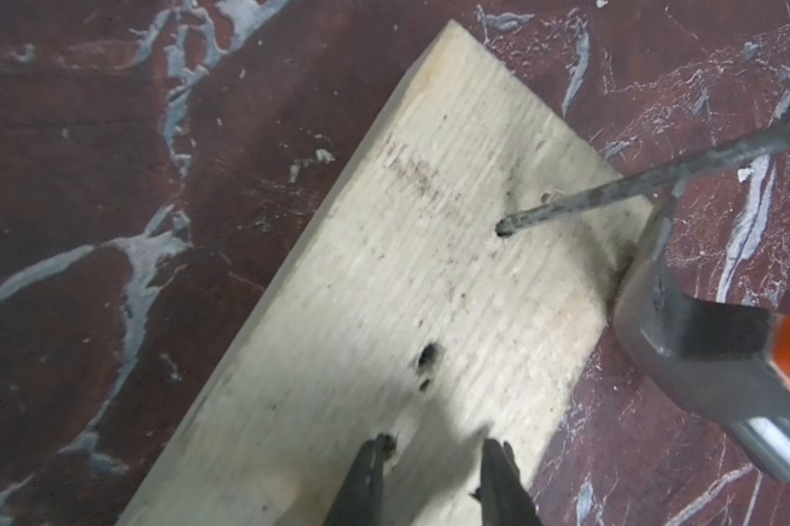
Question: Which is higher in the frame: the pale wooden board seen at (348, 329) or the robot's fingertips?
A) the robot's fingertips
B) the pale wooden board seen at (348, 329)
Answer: B)

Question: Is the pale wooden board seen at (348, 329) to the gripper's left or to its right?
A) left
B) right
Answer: A)

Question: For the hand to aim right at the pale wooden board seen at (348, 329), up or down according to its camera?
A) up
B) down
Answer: A)

